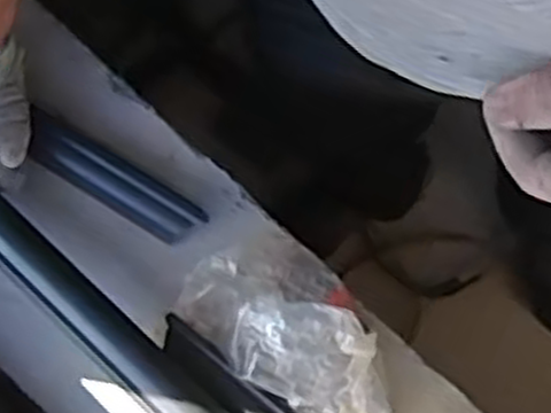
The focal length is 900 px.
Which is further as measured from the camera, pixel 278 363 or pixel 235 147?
pixel 235 147

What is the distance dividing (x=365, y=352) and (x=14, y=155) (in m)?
0.254

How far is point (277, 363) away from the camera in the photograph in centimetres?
55.9

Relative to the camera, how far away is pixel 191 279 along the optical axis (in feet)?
1.966

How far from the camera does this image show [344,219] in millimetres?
1370

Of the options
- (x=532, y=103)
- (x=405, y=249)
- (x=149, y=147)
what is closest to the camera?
(x=532, y=103)

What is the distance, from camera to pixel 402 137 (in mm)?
1393

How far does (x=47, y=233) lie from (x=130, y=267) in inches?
2.41

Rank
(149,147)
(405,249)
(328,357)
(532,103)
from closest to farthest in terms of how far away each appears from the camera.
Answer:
(532,103) < (328,357) < (149,147) < (405,249)

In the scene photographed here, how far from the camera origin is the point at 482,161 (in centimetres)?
139.3

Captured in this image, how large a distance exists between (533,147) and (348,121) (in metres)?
0.994

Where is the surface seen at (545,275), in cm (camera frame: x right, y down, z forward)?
(38.0, 9.8, 129.0)

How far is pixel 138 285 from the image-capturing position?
0.619 metres

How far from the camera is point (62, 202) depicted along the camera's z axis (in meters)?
0.606

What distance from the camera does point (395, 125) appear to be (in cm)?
139.9

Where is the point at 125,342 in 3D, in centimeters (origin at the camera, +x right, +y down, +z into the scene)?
(-9.3, 8.4, 56.1)

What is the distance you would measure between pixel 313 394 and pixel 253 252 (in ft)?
0.342

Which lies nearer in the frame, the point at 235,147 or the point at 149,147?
the point at 149,147

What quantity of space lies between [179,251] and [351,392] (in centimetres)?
15.5

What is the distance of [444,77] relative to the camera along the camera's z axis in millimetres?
484

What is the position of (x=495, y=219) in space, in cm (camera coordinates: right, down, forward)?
(33.2, 2.0, 138.1)

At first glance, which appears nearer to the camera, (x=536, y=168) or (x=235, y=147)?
(x=536, y=168)

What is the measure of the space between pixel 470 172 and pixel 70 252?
35.41 inches
